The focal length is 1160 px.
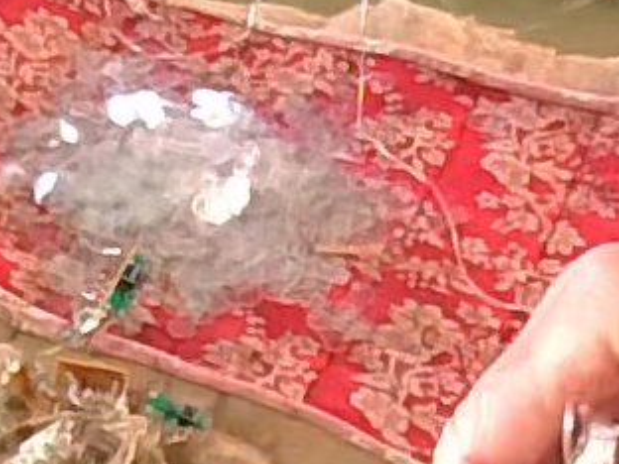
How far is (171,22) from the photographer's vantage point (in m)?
0.50

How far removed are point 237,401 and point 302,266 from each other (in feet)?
0.20

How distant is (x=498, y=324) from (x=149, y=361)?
121 millimetres

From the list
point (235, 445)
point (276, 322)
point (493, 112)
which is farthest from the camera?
point (493, 112)

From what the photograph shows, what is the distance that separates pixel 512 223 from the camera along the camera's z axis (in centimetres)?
43.5

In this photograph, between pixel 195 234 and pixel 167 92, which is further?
pixel 167 92

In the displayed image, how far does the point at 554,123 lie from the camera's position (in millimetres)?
465

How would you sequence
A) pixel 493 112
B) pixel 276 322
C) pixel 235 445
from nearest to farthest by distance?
pixel 235 445 < pixel 276 322 < pixel 493 112

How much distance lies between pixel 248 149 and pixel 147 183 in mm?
41

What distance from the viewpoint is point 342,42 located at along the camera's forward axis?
0.48m

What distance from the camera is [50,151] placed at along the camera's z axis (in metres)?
0.45

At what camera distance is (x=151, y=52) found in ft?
1.61

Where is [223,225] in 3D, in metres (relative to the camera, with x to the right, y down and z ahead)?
(-0.032, -0.003, 0.428)

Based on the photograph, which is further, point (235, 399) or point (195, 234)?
point (195, 234)

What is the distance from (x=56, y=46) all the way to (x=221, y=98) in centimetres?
7.7

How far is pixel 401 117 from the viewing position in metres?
0.46

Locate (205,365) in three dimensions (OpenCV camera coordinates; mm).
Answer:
(-35, 45, 392)

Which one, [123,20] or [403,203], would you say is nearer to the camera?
[403,203]

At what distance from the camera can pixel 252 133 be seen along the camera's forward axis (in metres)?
0.46

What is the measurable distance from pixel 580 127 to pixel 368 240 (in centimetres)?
10.4

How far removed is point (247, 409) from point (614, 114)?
198 mm

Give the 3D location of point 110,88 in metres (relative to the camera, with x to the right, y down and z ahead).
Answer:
(-0.082, -0.059, 0.477)

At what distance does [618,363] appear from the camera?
9.86 inches
